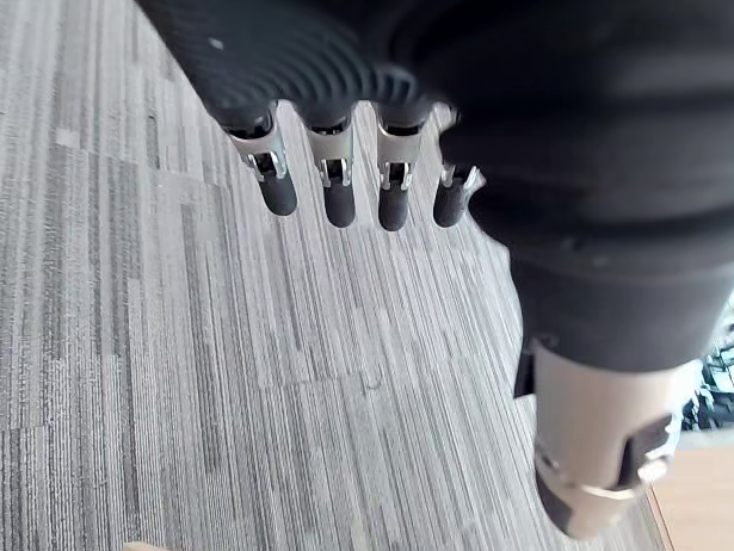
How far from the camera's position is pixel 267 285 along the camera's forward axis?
86.0 cm

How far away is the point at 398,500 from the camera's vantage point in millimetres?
904

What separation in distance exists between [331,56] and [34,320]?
2.243 ft

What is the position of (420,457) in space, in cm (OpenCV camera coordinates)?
(15.6, 52.6, 102.3)

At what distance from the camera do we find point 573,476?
6.7 centimetres

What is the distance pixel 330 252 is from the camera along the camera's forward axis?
1.064 m

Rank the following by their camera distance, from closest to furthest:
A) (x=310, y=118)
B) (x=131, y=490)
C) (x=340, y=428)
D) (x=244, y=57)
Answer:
1. (x=244, y=57)
2. (x=310, y=118)
3. (x=131, y=490)
4. (x=340, y=428)

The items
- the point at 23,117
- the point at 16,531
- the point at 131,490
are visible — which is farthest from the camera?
the point at 23,117

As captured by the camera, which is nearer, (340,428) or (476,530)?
(340,428)

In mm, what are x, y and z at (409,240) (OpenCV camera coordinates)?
(174, -140, 1446)

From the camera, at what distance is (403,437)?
1002mm

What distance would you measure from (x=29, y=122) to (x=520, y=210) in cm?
86.3

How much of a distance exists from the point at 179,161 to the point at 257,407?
1.809 feet

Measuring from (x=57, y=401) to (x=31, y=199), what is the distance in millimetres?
321

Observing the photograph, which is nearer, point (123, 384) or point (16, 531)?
point (16, 531)

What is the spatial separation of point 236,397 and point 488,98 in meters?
0.760

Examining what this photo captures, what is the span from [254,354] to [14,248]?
1.353 feet

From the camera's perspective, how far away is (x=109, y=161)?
2.329 feet

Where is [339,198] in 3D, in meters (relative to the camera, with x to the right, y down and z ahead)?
(-0.013, -0.036, 0.174)

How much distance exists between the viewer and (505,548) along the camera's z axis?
1.150 meters

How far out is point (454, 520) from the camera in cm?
102.5

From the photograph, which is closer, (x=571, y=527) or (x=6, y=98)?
(x=571, y=527)

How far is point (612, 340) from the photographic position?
49mm
